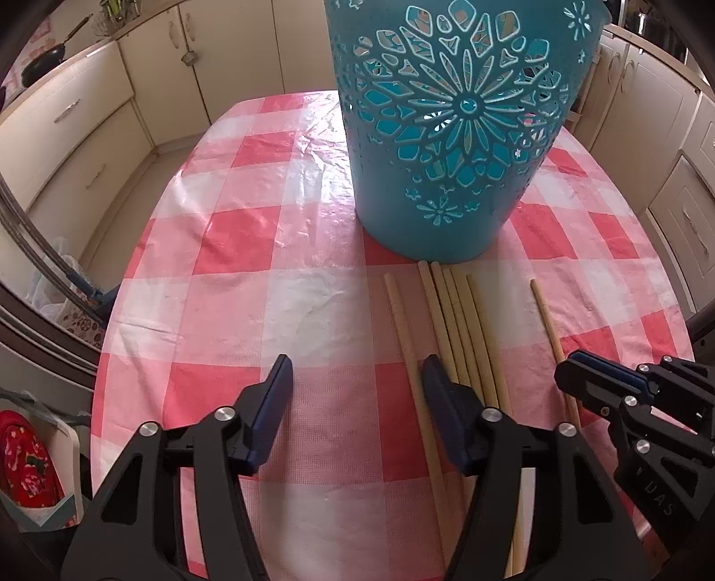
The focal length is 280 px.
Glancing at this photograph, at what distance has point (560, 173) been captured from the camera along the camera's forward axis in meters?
0.210

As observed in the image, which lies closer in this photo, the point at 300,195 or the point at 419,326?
the point at 419,326

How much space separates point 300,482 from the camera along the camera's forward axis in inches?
3.80

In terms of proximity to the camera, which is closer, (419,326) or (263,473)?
(263,473)

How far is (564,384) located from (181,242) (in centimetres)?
25.1

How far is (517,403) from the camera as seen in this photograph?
112 mm

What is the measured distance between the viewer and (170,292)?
14.5 cm

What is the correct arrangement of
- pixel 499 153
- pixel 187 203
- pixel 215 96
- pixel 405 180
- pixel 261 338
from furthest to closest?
pixel 215 96 > pixel 187 203 > pixel 261 338 > pixel 405 180 > pixel 499 153

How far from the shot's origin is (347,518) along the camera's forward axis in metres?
0.088

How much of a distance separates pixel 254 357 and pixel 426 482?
0.100m

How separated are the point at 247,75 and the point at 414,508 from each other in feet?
4.029

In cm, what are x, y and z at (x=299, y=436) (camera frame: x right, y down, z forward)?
(-2.5, 6.5, 10.8)

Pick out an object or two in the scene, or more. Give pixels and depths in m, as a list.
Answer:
- red-and-white checked plastic cloth (233,233): 0.168 m
- tall teal basket (452,133): 0.079 m

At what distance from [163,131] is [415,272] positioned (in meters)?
1.426

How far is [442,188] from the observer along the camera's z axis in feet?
0.341

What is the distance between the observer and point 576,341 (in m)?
0.125

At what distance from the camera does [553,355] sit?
0.403ft

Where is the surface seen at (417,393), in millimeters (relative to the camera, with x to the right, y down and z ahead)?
(28, 47, 118)
